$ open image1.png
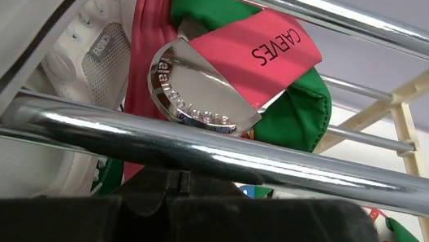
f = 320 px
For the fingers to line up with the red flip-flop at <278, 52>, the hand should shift 4.2 centimetres right.
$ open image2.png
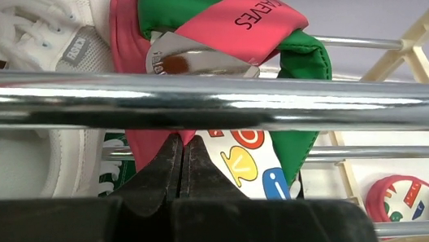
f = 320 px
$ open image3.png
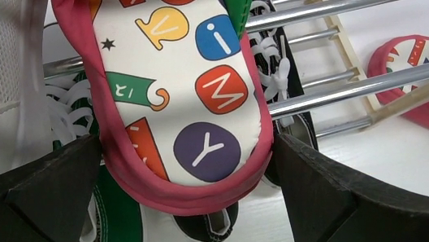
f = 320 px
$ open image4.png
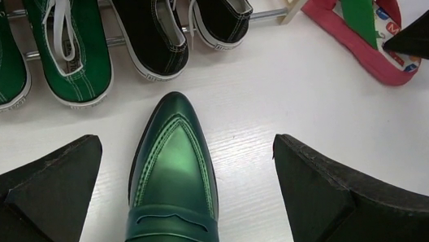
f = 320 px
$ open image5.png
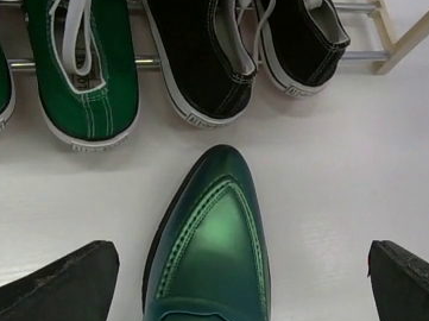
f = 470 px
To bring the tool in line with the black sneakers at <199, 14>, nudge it left.
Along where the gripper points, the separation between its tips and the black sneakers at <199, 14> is 23.7 centimetres.
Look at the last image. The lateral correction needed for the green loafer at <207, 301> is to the left.
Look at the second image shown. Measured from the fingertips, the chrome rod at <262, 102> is 9.6 centimetres away.
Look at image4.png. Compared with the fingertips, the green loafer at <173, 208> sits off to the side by 1.8 centimetres left.
